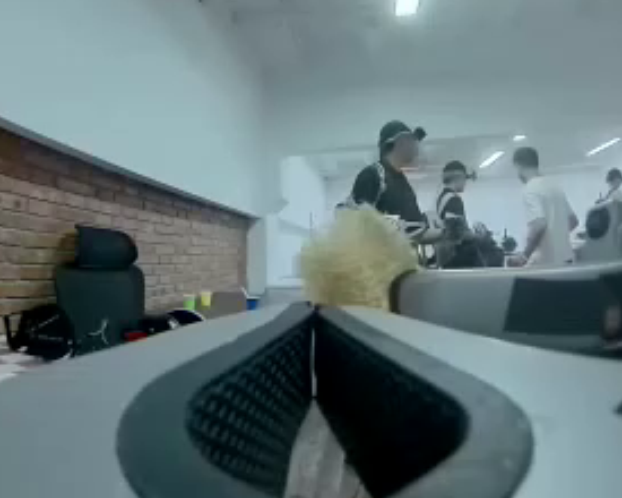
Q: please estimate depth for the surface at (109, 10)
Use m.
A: Approx. 1.12 metres.
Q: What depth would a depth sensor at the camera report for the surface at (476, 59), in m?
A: Approx. 3.25 metres.
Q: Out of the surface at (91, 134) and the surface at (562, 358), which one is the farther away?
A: The surface at (91, 134).
